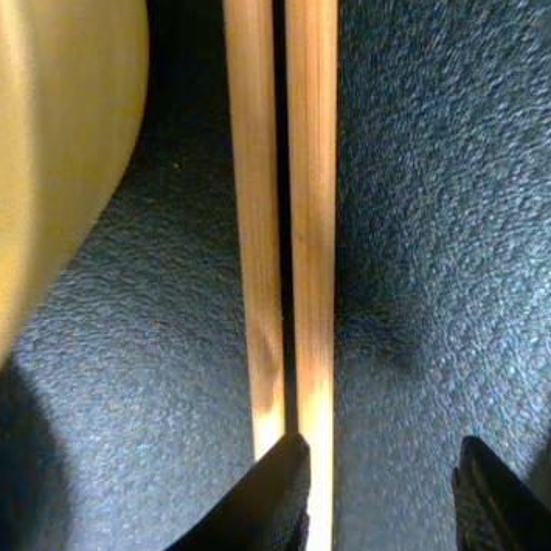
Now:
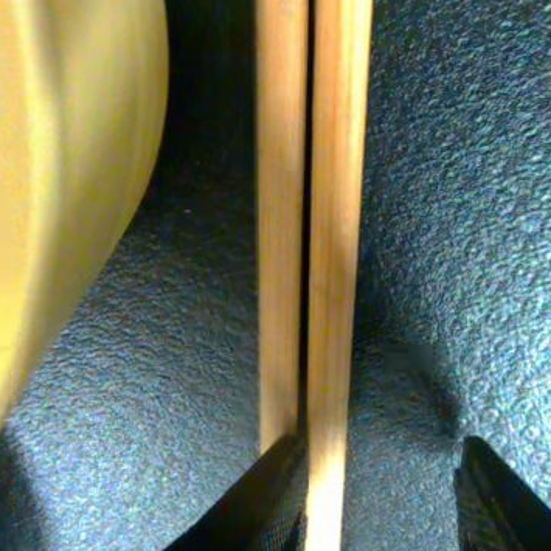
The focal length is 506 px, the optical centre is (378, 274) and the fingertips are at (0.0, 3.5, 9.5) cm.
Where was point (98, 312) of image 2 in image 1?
[100, 264]
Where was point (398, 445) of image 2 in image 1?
[383, 385]
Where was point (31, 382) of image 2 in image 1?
[44, 330]
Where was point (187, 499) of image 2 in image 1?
[191, 436]
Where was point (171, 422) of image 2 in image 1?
[172, 366]
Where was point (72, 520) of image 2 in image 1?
[89, 457]
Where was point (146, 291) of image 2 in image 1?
[143, 242]
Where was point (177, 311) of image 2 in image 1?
[172, 261]
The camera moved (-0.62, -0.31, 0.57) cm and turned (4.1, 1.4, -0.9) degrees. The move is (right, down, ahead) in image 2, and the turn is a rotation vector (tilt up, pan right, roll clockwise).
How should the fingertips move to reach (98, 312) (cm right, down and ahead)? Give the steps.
Match in image 1: (100, 264)
Lens distortion: small, but the shift is too small to rely on once the turn is undone
Estimated depth ~ 9.6 cm
Right of the camera = (x - centre x) * depth / focal length = (98 - 378) * 9.6 / 506 = -5.3 cm
Down from the camera = (y - centre y) * depth / focal length = (312 - 274) * 9.6 / 506 = 0.7 cm
From the fingertips = (right, down, depth) - fingertips = (-5.3, 0.7, 9.6) - (0.0, 3.5, 9.5) = (-5.3, -2.8, 0.1) cm
Would the fingertips close on that exact spot? no
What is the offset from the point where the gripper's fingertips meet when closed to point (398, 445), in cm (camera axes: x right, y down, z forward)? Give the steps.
Match in image 1: (383, 385)
Lens distortion: small
With the camera's turn undone = (383, 385) rotated by (-4.1, -1.4, 0.9) degrees = (369, 424)
Disparity in x = 369 - 398 = -29 px
Pixels from centre = 369 - 378 = -9 px
Depth = (focal length * move right - pixels from centre * move ahead) / disparity = (506 * (-0.62) - (-9) * 0.57) / (-29) = (-313.72 - (-5.13)) / (-29) = -308.59 / (-29) = 10.6 cm
Right of the camera = (x - centre x) * depth / focal length = (398 - 378) * 10.6 / 506 = 0.4 cm
Down from the camera = (y - centre y) * depth / focal length = (445 - 274) * 10.6 / 506 = 3.6 cm
From the fingertips = (right, down, depth) - fingertips = (0.4, 3.6, 10.6) - (0.0, 3.5, 9.5) = (0.4, 0.1, 1.1) cm
Would the fingertips close on that exact spot? maybe
